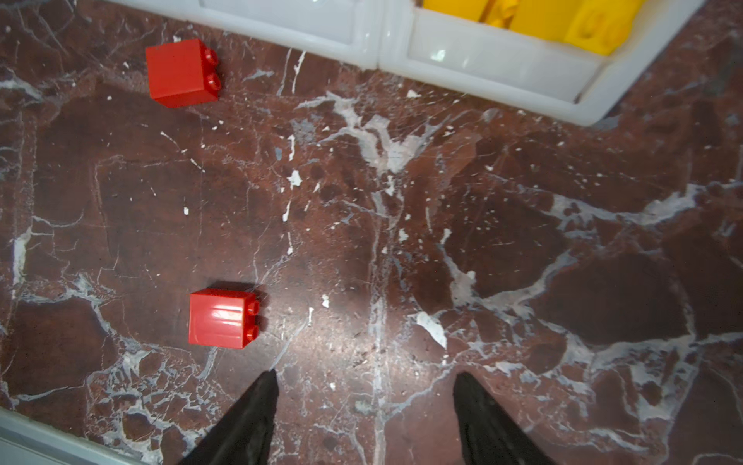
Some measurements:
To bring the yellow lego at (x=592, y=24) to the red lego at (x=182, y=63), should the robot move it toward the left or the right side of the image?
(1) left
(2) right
(1)
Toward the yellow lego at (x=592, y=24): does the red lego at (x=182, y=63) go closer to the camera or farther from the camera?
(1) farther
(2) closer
(2)
